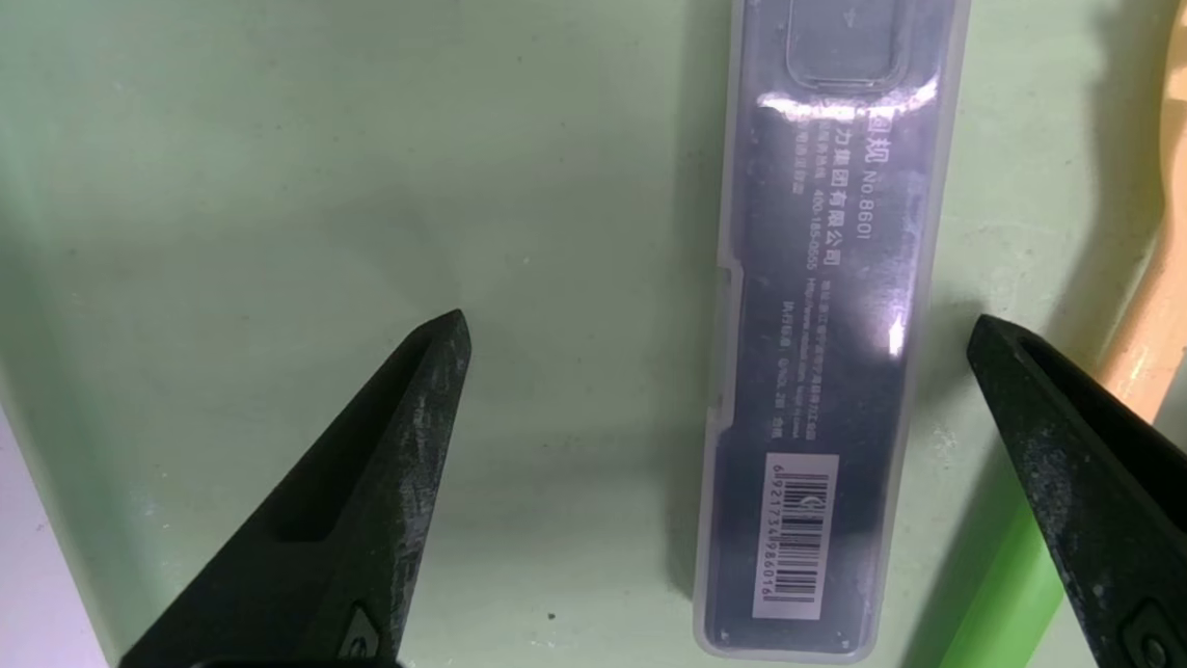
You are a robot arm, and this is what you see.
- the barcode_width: 1.3 cm.
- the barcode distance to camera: 12.4 cm.
